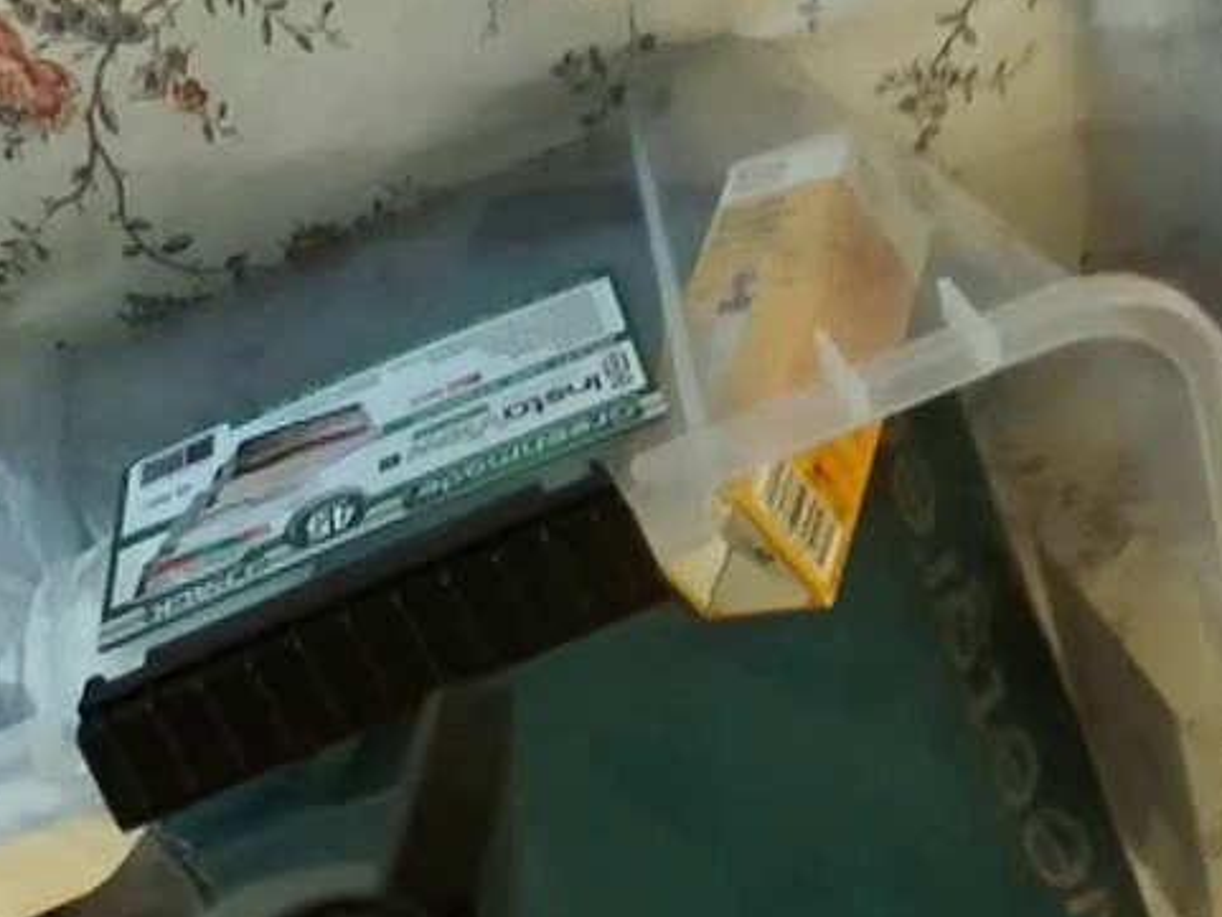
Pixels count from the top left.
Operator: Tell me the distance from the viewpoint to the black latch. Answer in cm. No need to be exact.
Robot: 39 cm
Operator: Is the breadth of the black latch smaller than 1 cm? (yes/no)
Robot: no
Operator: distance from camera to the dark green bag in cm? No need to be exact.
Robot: 52 cm
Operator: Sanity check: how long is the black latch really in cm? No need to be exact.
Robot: 12 cm
